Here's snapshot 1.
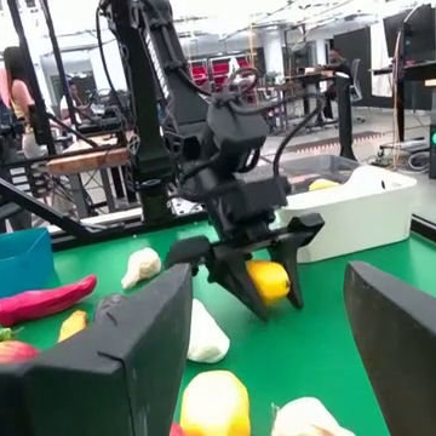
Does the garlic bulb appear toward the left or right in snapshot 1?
left

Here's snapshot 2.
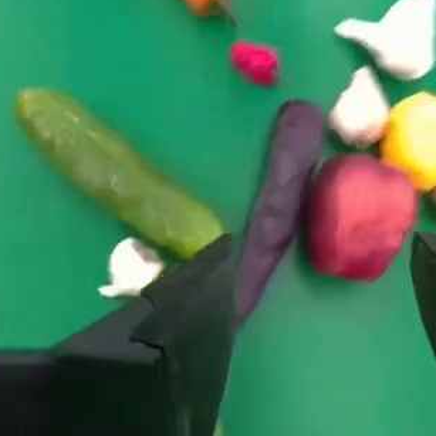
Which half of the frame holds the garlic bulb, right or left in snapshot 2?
right

